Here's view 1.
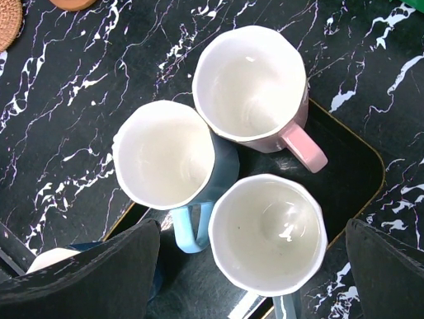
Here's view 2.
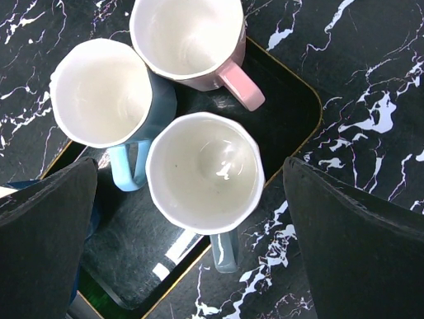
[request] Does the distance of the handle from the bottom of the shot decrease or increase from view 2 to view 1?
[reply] decrease
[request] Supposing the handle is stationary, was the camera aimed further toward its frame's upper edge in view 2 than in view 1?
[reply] no
